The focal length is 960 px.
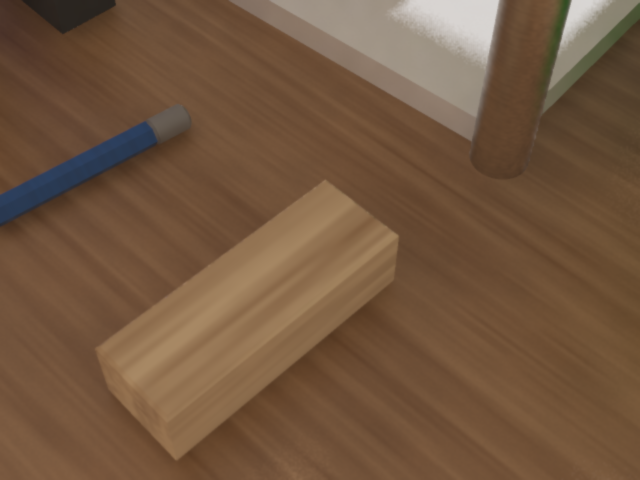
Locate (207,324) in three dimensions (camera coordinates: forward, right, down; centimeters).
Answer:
(23.3, -2.7, 2.0)

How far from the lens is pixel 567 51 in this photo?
312mm

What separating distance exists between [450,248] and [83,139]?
0.390 feet

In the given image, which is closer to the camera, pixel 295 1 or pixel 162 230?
pixel 162 230

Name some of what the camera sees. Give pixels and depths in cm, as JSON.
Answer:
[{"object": "block", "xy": [248, 317], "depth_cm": 23.4}]

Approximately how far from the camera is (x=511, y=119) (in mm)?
272

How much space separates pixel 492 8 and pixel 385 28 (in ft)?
0.125

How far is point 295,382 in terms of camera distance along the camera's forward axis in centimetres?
24.8

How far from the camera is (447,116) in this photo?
0.302m

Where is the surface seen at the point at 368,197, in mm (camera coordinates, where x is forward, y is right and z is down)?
(287, 14, -13)

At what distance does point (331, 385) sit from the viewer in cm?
24.8

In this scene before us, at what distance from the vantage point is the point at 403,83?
306mm

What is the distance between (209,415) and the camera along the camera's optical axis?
0.232 meters

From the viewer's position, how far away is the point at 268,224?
9.92 inches

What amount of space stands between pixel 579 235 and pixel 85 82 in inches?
6.49

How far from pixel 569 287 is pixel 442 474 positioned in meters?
0.068

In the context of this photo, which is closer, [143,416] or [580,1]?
[143,416]
